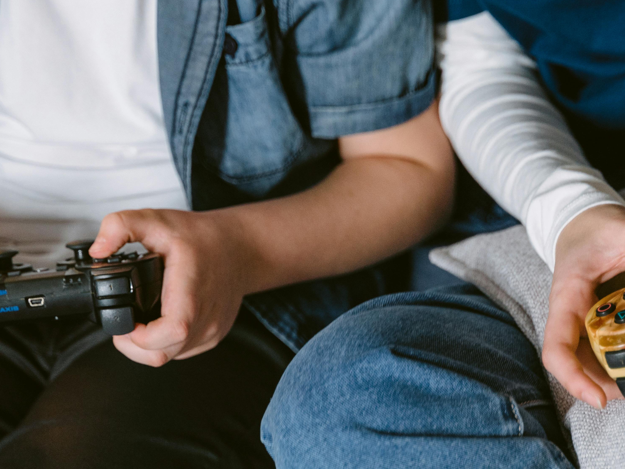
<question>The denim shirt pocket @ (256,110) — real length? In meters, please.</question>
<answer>0.123m.</answer>
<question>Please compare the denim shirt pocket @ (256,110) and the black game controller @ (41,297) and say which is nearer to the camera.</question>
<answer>The black game controller.</answer>
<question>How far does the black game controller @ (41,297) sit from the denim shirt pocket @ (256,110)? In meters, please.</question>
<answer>0.241m.</answer>
